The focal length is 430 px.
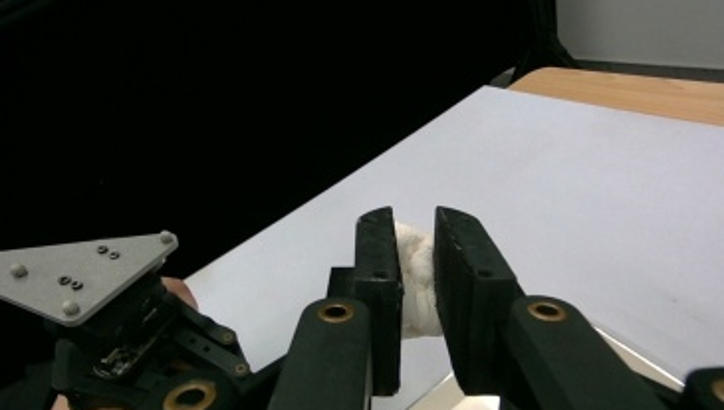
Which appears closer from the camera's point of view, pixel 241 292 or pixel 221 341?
pixel 221 341

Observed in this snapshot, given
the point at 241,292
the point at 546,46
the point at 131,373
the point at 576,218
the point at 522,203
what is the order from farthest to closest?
the point at 546,46, the point at 241,292, the point at 522,203, the point at 576,218, the point at 131,373

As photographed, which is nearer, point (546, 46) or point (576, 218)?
point (576, 218)

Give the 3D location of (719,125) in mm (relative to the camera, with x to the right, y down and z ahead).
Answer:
(293, -65, 343)

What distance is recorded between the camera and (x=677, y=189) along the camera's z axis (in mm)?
311

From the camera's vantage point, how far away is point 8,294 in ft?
0.552

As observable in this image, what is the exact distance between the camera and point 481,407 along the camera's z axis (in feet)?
0.805

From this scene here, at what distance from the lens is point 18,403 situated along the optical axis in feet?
0.816

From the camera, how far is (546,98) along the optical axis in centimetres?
50.5

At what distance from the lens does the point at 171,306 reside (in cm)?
22.1

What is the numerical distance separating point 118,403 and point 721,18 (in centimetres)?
162.3

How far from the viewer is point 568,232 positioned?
324mm

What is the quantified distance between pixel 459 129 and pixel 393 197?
5.26 inches

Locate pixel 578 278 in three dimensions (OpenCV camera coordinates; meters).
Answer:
(0.148, 0.050, 0.288)

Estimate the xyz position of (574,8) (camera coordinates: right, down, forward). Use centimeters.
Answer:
(76.2, -70.4, 152.9)

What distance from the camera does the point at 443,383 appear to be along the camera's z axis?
251 mm

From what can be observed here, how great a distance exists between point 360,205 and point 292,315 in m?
0.155

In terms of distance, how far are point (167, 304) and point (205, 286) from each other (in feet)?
0.920

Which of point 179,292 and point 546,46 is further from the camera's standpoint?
point 546,46

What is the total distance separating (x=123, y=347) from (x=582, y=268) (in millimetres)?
280

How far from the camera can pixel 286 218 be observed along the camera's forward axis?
1.759 ft

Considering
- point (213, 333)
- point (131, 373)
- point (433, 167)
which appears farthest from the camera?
point (433, 167)

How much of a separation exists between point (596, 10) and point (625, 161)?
1412 mm
